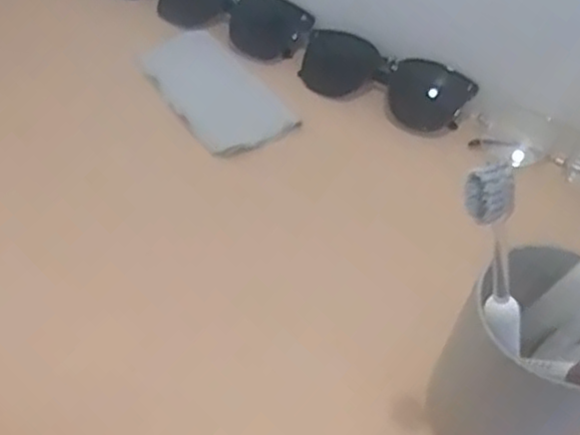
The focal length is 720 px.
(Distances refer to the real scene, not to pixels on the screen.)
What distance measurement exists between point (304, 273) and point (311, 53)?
184mm

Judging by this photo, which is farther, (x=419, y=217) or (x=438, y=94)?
(x=438, y=94)

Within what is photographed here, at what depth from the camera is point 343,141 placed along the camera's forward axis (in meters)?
0.55

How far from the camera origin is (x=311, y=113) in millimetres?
561

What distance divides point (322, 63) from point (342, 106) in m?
0.04

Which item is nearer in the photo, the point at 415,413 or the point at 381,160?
the point at 415,413

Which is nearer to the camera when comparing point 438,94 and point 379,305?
point 379,305

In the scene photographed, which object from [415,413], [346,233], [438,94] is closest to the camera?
[415,413]

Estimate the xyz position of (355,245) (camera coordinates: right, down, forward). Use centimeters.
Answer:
(5.0, 2.2, 54.9)

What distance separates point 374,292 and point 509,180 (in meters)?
0.28

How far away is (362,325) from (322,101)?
179 millimetres

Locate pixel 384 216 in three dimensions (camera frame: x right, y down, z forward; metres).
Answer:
(0.072, -0.001, 0.550)

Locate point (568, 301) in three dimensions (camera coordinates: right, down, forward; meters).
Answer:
(0.138, 0.042, 0.361)

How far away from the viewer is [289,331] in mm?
550

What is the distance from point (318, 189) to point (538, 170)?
0.562 feet

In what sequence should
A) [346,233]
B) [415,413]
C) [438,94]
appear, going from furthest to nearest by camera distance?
[438,94], [346,233], [415,413]

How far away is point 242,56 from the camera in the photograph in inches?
23.52

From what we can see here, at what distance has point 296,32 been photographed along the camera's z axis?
1.970 feet

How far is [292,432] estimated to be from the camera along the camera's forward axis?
1.810 feet

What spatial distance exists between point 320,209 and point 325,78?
0.11m

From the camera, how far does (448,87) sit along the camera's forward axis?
0.64 m

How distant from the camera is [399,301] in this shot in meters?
0.56

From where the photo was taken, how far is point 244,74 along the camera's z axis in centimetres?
58.0
